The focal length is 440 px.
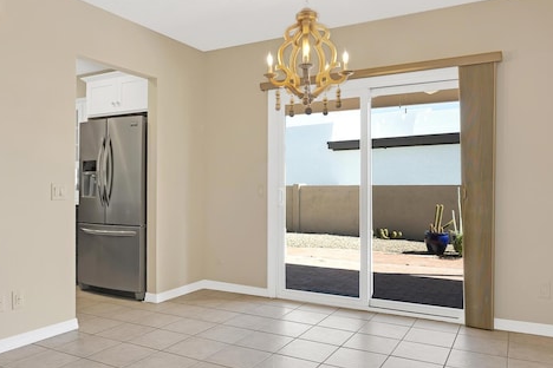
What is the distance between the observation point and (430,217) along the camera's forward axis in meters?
4.17

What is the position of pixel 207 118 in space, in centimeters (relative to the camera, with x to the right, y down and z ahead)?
(-78, -73, 497)

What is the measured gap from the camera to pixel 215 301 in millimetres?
4367

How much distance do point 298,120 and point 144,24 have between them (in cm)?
172

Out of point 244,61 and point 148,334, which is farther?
point 244,61

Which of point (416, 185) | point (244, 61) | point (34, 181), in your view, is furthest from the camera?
point (244, 61)

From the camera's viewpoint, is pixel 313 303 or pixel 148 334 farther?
pixel 313 303

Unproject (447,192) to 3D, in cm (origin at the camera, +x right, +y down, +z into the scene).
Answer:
(151, 8, 393)

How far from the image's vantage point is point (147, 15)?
3909 millimetres

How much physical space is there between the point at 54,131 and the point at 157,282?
5.74 feet

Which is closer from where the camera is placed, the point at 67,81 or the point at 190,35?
the point at 67,81

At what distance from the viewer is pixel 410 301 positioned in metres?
4.04

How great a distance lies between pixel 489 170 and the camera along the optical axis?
349 centimetres

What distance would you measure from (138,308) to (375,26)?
11.1ft

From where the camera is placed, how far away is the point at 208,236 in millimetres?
4926

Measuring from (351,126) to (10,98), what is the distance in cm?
281

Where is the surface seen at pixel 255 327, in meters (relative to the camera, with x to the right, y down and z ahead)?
(-0.17, 1.16, 3.58)

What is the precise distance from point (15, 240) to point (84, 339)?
882mm

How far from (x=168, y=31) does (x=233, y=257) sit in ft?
7.86

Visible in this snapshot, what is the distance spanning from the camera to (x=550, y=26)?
11.1 ft

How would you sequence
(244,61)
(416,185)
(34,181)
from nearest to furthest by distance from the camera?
(34,181) → (416,185) → (244,61)

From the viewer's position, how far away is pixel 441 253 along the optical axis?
13.9 feet

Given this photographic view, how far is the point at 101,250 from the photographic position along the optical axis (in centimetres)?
461
